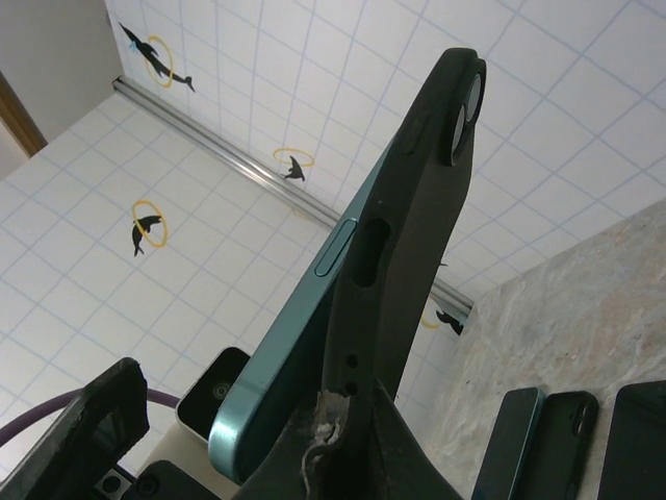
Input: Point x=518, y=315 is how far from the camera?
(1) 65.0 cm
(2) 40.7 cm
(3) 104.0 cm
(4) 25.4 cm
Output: 1
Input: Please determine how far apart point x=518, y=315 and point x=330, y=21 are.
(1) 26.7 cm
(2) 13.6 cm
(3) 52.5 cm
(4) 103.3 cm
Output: 3
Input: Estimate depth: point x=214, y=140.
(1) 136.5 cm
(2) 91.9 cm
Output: 2
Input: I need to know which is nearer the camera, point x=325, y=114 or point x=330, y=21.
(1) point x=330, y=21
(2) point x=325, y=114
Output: 1
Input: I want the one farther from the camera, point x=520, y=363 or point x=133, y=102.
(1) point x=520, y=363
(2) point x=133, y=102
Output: 2
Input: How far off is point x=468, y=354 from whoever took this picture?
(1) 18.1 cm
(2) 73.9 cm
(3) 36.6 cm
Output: 2
